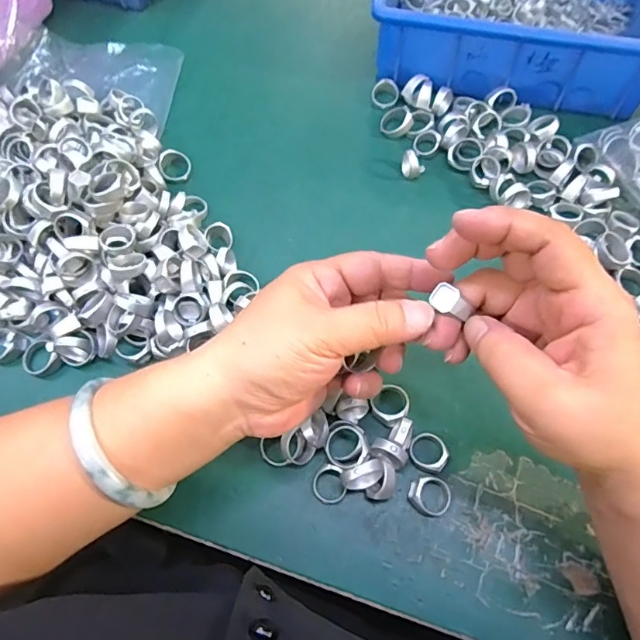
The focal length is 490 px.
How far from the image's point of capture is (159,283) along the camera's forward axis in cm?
33.0

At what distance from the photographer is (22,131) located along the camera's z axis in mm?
383

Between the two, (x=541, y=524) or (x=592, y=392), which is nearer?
(x=592, y=392)

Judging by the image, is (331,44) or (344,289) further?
(331,44)

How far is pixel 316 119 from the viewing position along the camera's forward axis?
443 mm

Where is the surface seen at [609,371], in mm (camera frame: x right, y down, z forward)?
(112, 20, 190)

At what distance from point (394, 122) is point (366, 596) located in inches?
14.01

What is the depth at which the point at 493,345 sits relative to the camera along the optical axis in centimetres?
21.4

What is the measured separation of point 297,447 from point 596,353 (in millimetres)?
176

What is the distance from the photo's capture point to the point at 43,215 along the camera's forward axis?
13.16 inches

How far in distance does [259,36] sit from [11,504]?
18.26 inches

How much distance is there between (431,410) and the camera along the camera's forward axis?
0.318 metres

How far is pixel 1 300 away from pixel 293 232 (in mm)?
213

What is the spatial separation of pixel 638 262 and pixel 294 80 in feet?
1.103

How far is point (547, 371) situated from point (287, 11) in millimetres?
474

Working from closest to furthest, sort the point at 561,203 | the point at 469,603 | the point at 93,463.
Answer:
the point at 93,463 → the point at 469,603 → the point at 561,203

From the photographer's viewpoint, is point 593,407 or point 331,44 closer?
point 593,407

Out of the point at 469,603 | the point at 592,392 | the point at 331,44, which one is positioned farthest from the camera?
the point at 331,44

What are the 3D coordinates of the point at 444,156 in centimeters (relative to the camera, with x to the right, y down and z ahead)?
(10.2, -13.5, 40.3)

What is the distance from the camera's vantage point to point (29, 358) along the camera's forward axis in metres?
0.338

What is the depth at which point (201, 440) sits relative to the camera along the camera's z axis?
0.757ft

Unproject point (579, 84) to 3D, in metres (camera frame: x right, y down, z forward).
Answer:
(0.210, -0.191, 0.397)

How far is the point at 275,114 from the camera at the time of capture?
17.65 inches
